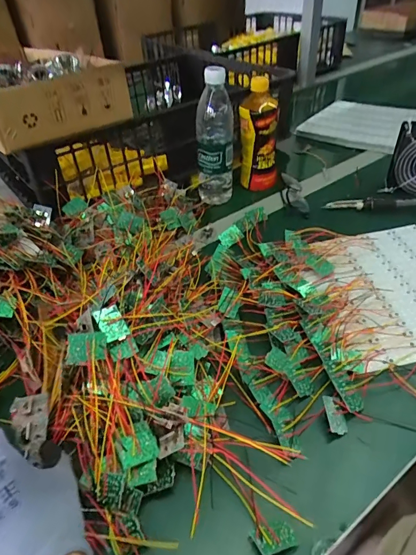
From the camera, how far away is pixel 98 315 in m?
0.394

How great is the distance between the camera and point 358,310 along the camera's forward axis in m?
0.512

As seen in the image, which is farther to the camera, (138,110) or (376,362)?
(138,110)

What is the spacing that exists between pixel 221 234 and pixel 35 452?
397 mm

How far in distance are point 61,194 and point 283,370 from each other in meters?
0.440

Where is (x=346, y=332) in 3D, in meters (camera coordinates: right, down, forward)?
(0.176, 0.070, 0.509)

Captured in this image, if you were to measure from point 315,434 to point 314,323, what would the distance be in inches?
5.44

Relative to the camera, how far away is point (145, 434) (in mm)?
377

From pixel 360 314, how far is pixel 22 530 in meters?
0.419

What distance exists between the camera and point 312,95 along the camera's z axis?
126.9cm

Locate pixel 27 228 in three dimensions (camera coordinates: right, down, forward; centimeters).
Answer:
(-26.0, -7.0, 57.7)

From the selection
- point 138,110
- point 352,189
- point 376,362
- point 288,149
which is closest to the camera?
point 376,362

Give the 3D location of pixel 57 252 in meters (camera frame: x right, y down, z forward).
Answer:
(-0.216, -0.036, 0.575)

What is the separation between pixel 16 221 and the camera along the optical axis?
575 mm

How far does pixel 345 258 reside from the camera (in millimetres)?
606

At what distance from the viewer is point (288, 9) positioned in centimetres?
128.6

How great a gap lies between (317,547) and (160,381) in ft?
0.640

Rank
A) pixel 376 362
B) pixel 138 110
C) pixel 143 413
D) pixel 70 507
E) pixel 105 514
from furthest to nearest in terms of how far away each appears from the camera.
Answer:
pixel 138 110
pixel 376 362
pixel 143 413
pixel 105 514
pixel 70 507

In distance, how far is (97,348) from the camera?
15.16 inches

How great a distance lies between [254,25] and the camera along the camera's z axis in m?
1.554

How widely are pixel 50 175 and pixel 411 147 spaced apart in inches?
23.62

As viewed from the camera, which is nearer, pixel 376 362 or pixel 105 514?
pixel 105 514

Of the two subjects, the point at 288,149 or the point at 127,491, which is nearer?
the point at 127,491
